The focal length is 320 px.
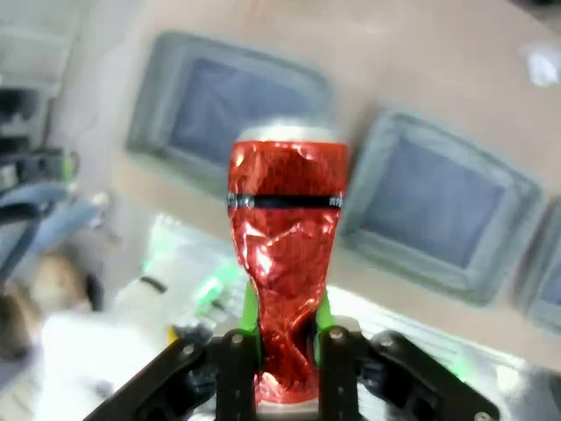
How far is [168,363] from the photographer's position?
0.10m

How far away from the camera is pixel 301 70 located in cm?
44.4

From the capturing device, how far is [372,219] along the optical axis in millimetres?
489

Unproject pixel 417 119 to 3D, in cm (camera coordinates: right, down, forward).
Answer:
(19.6, -13.8, 40.5)

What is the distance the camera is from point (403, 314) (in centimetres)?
52.2

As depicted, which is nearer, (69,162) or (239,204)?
(239,204)

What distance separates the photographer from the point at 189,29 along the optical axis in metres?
0.48

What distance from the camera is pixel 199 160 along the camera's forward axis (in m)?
0.53

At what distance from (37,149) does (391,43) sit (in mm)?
1990

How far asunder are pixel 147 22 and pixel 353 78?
15.38 inches

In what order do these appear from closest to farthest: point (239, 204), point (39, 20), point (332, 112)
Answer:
point (239, 204), point (332, 112), point (39, 20)

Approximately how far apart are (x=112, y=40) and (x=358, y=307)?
5.642ft

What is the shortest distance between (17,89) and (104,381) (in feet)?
6.08

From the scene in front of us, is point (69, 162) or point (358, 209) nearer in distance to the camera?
point (358, 209)

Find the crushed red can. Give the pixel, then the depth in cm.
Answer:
(287, 254), 12.0 cm

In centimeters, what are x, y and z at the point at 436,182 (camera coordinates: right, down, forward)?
(24.5, -5.6, 45.3)

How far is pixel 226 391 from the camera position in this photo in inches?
3.37

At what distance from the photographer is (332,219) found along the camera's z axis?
0.12 metres
